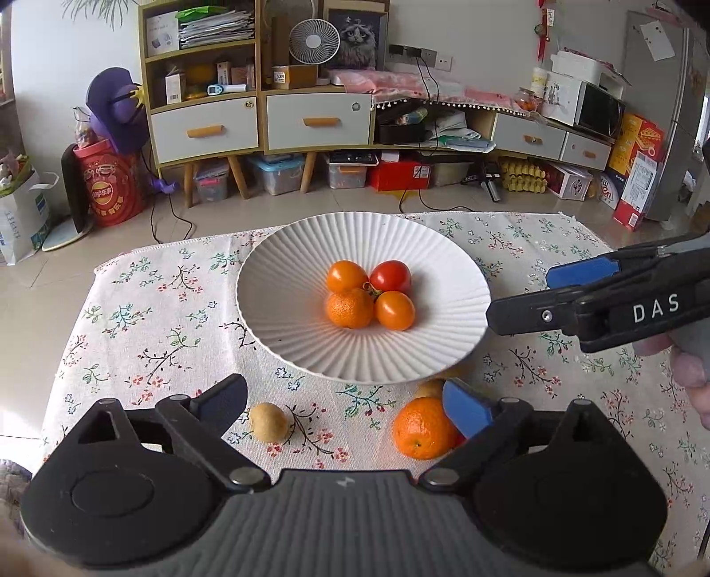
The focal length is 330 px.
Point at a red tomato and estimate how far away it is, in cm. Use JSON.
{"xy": [391, 276], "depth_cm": 27.7}
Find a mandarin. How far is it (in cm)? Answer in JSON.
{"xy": [349, 307], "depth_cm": 25.2}
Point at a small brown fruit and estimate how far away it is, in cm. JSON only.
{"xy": [267, 423], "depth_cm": 19.6}
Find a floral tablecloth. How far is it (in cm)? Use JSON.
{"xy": [147, 320], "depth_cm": 27.7}
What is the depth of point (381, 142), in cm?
109.6
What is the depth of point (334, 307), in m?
0.256
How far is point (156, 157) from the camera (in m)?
0.911
